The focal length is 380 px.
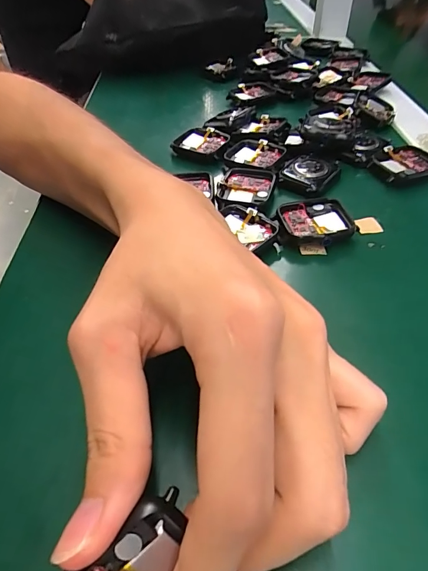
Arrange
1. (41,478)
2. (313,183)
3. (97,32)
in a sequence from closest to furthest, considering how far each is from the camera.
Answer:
(41,478), (313,183), (97,32)

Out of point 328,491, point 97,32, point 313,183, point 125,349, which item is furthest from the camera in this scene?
point 97,32

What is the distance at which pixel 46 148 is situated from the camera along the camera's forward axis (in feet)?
0.756

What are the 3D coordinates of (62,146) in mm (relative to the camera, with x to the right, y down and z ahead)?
(-89, -81, 222)

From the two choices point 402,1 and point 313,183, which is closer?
point 313,183

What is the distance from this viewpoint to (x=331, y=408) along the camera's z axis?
109 millimetres

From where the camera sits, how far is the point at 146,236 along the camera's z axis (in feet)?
0.482

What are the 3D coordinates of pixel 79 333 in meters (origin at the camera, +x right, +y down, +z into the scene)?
(-0.044, 0.016, 0.124)

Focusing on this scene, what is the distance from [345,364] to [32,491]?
5.06 inches

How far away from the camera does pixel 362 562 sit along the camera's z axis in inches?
9.63

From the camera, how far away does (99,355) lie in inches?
4.71

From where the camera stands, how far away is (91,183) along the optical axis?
0.200m

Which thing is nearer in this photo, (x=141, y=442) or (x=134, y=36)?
(x=141, y=442)

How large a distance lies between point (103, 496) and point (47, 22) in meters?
0.998

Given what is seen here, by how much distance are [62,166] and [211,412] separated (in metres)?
0.182

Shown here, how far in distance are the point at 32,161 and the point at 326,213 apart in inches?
7.55

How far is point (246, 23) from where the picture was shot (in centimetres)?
45.2

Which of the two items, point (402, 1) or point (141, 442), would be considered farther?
point (402, 1)

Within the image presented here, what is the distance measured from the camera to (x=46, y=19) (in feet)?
2.657

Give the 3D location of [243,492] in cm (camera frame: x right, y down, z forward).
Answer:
(0.7, 5.0, 9.1)

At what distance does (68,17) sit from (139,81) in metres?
0.499

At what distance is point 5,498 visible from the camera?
14.1 centimetres

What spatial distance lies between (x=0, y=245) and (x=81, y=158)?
57.65 inches
